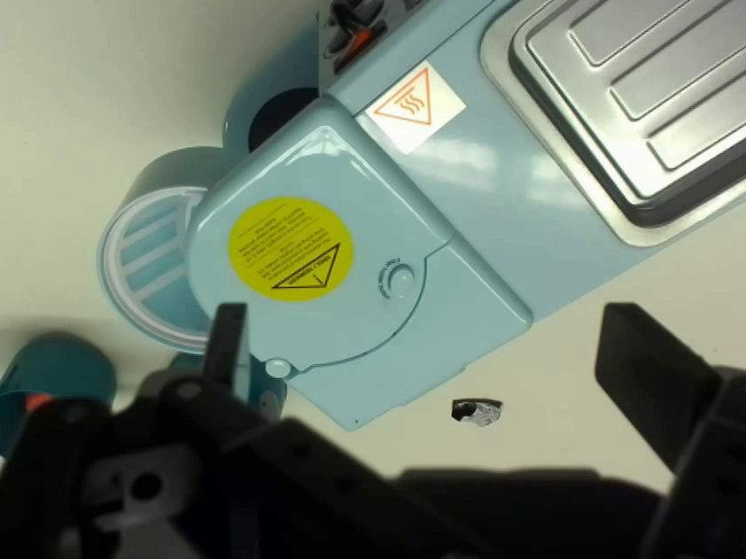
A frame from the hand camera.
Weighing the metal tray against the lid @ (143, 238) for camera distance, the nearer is the metal tray.
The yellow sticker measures 6.5 centimetres across.
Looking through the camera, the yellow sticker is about 33.5 centimetres away.
